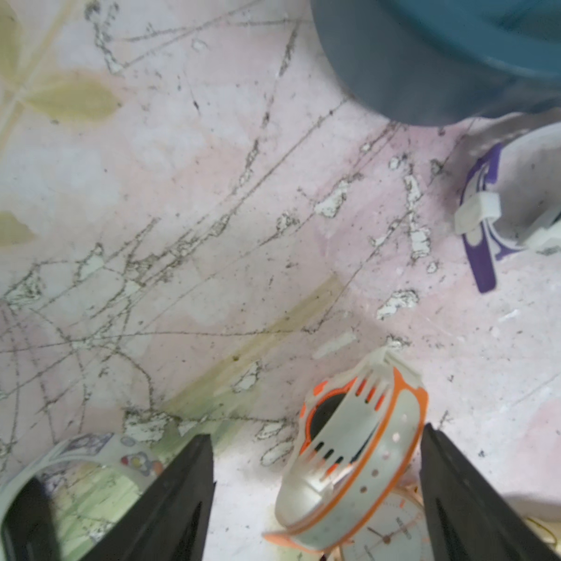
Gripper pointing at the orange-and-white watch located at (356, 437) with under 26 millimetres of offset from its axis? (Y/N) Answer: Y.
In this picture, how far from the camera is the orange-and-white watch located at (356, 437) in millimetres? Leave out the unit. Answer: 98
